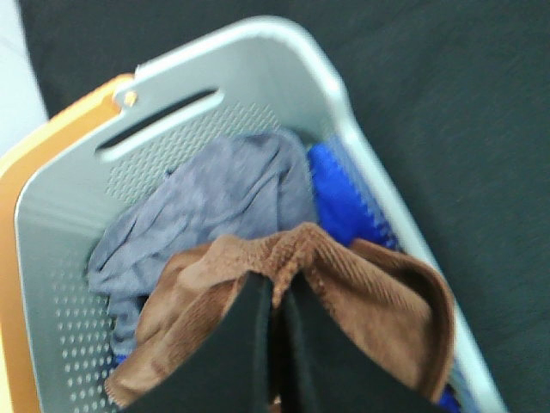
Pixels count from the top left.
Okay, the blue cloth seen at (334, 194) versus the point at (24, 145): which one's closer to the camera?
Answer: the point at (24, 145)
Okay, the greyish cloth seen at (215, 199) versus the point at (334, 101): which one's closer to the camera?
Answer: the point at (334, 101)
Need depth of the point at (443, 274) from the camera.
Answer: 400 mm
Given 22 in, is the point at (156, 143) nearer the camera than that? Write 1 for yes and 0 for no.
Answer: 1
